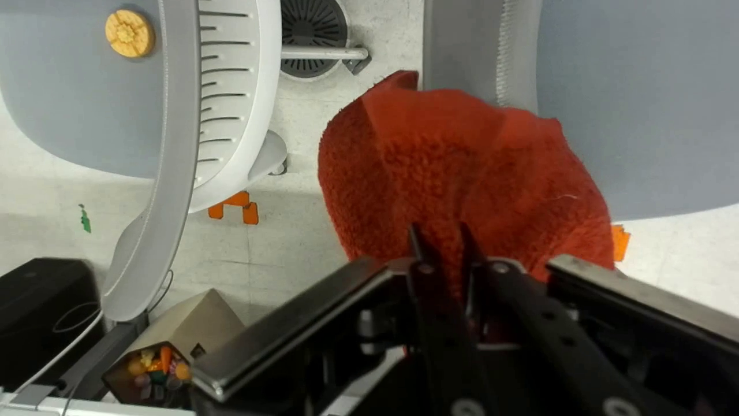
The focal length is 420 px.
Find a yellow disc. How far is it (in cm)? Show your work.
Position in the image: (129, 32)
Endpoints: (105, 33), (154, 33)
Span in pixels = 154 − 105 = 49 px
Physical span ≈ 7.6 cm
Depth = focal length × physical span ÷ span in pixels = 420 × 7.6 ÷ 49 = 65.1 cm
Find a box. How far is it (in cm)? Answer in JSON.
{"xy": [198, 325], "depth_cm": 122.5}
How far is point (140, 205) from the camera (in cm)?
129.2
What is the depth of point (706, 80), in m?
0.556
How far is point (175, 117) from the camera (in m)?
0.297
